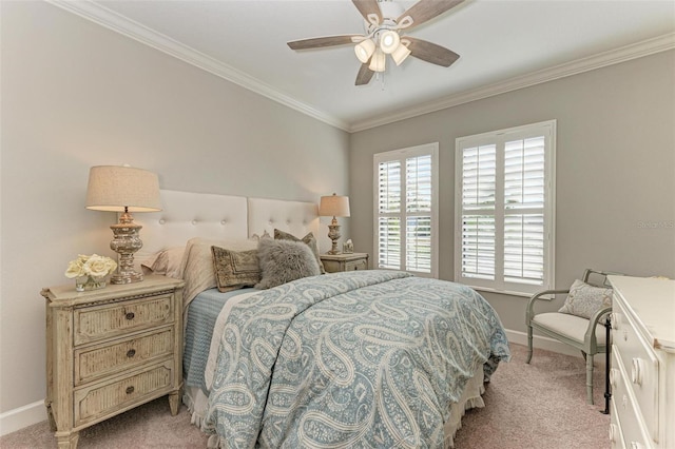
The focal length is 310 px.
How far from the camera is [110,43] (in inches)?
87.0

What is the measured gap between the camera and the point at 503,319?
10.8ft

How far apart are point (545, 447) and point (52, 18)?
152 inches

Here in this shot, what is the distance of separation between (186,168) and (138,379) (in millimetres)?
1636

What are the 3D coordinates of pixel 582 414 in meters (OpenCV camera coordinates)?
(1.56, 1.21, 1.97)

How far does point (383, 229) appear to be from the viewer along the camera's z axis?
4215mm

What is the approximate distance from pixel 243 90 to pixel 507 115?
2.74 m

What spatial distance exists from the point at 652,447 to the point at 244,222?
113 inches

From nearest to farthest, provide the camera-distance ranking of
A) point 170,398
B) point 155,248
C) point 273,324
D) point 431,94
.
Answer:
point 273,324, point 170,398, point 155,248, point 431,94

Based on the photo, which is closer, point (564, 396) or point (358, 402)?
point (358, 402)

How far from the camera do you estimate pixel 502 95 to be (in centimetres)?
328

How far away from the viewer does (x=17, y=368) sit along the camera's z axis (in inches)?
72.5

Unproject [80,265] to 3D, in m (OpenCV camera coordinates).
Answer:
(-1.40, 0.22, 1.69)

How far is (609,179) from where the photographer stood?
2713mm

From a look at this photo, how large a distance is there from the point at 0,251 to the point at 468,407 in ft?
9.70

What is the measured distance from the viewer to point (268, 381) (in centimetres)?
141

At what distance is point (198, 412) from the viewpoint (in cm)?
184

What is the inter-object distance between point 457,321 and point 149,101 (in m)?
2.71

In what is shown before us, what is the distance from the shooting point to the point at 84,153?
6.87 feet

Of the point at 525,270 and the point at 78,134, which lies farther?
the point at 525,270

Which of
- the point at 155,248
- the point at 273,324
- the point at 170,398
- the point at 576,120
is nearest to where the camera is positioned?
the point at 273,324

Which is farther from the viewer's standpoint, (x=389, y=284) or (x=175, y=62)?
(x=175, y=62)

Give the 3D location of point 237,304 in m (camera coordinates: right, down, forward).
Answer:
(-0.56, 0.45, 1.75)
